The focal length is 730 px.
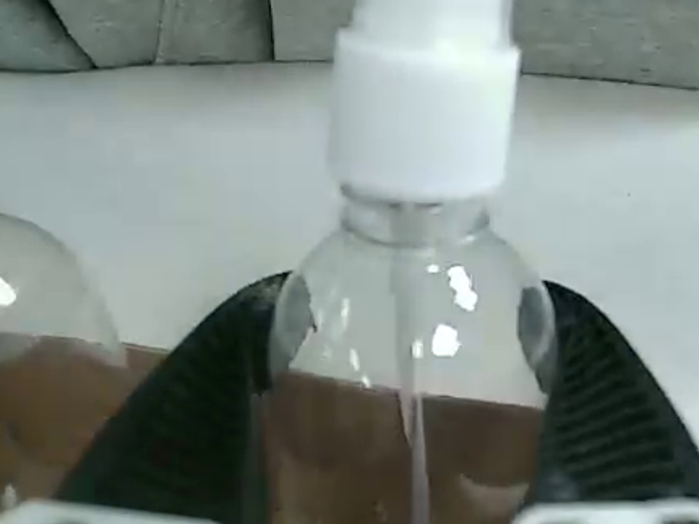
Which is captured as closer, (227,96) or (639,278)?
(639,278)

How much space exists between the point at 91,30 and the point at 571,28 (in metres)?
0.22

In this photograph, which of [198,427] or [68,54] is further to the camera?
[68,54]

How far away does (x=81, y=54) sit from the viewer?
0.38 meters

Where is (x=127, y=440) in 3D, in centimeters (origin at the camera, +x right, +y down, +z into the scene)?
(-2.7, 2.2, 9.5)

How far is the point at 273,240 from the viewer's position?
28.3 centimetres

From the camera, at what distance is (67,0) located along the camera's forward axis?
0.35 m

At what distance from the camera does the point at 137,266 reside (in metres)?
0.28

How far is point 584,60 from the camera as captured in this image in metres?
0.27

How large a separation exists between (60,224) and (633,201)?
0.23 m

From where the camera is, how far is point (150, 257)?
0.28 metres

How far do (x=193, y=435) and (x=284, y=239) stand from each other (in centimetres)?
18.9

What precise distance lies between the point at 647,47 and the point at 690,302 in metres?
0.10

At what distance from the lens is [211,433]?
9.8 cm

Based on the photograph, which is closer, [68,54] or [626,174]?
[626,174]

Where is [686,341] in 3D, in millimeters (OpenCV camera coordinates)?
(106, 25, 223)

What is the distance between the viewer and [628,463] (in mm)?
87
